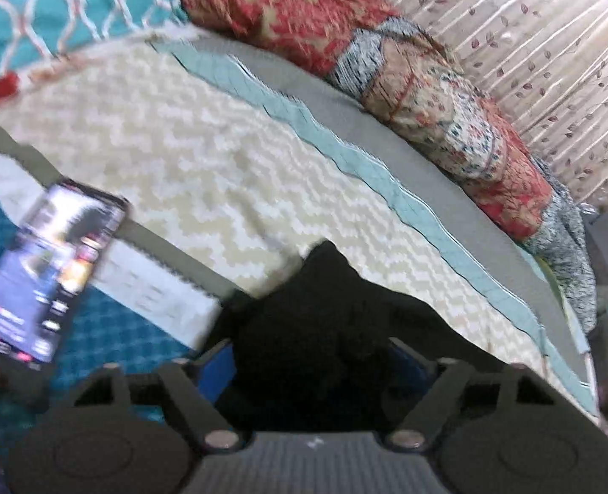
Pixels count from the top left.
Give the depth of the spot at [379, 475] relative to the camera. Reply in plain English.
The spot at [379, 475] has a depth from the camera of 1.7 inches.

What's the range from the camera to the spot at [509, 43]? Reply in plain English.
The distance between the lens and the spot at [509, 43] is 32.8 inches.

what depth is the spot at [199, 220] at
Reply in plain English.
The scene depth at the spot at [199, 220] is 9.0 inches.

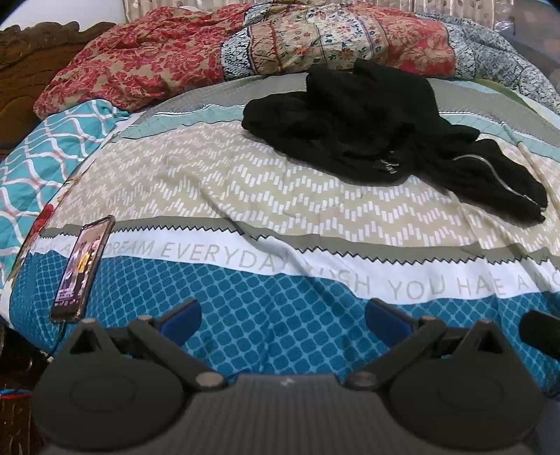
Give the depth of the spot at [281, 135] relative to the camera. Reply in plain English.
The spot at [281, 135] has a depth from the camera of 12.7 inches.

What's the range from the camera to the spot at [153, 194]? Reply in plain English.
The distance between the lens and the spot at [153, 194] is 12.1 inches.

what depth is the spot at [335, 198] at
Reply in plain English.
The scene depth at the spot at [335, 198] is 10.8 inches.

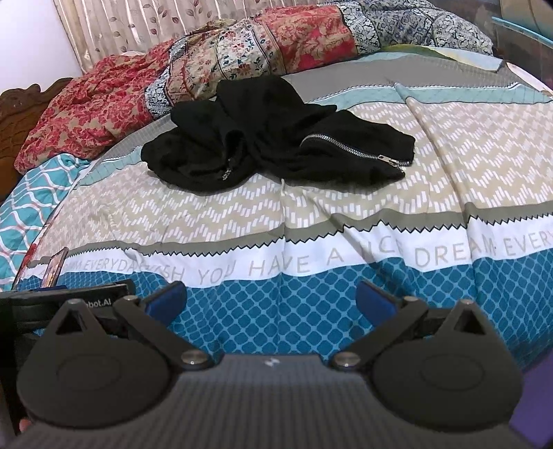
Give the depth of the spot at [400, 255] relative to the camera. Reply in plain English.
The spot at [400, 255] has a depth from the camera of 7.5 inches.

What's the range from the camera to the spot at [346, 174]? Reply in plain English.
The distance between the lens and the spot at [346, 174] is 10.7 inches.

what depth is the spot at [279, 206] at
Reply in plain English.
The scene depth at the spot at [279, 206] is 11.4 inches.

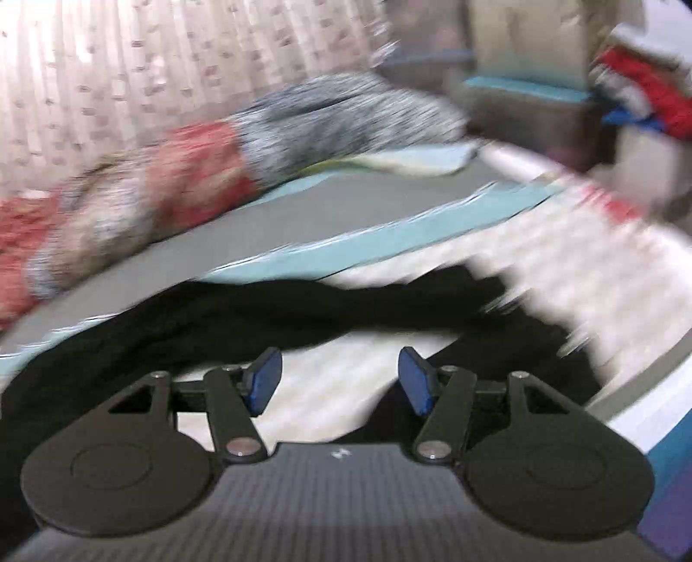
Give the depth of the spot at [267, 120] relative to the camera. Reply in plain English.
The spot at [267, 120] has a depth from the camera of 25.7 inches.

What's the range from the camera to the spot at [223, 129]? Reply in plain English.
The distance between the lens and the spot at [223, 129] is 24.9 inches.

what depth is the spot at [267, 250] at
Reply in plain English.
The scene depth at the spot at [267, 250] is 18.6 inches.

